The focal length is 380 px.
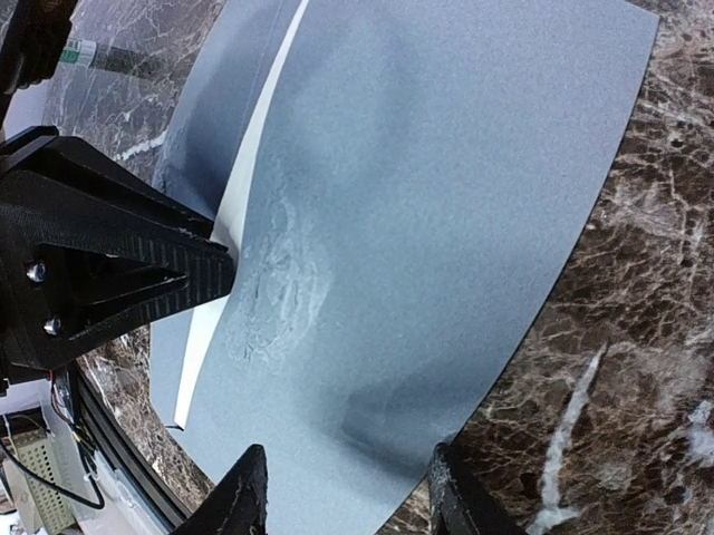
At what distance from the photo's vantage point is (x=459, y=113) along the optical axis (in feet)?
0.274

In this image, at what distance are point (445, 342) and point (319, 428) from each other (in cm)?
5.3

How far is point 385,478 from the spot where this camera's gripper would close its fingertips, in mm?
19

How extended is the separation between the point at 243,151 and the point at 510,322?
0.101 meters

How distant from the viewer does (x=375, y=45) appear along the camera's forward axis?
0.094 metres

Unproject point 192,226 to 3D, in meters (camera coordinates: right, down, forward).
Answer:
(-0.053, -0.014, 0.123)

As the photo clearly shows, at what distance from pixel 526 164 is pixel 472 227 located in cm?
1.9

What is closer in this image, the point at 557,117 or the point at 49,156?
the point at 557,117

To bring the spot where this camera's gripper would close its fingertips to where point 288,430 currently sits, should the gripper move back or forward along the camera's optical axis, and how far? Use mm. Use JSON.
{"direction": "forward", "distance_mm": 30}

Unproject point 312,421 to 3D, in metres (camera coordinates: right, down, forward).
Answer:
(-0.011, 0.049, 0.116)

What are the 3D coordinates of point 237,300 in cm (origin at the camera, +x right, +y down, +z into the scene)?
(-3.9, 1.1, 13.2)

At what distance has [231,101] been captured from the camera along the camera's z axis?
0.423 feet

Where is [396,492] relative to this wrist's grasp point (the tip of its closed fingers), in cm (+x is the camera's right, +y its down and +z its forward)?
(1.5, 1.6, 0.8)

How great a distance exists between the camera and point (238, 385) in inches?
5.39

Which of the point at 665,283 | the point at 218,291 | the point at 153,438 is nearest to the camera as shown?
the point at 665,283

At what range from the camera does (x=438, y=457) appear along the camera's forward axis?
84mm

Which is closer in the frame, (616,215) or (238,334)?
(616,215)

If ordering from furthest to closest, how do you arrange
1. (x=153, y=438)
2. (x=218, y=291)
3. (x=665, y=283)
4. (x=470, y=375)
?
(x=153, y=438) > (x=218, y=291) > (x=470, y=375) > (x=665, y=283)

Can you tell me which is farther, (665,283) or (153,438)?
(153,438)

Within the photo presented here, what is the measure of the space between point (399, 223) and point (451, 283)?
0.020 m

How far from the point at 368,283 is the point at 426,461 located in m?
0.053

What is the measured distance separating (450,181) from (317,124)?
4.4 centimetres

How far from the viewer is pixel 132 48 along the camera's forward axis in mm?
193

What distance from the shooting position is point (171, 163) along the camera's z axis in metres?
0.156

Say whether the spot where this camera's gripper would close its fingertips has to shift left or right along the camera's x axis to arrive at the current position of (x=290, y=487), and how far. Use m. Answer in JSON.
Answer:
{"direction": "left", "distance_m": 0.021}

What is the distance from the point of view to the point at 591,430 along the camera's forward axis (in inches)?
2.80

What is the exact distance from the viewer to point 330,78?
103 mm
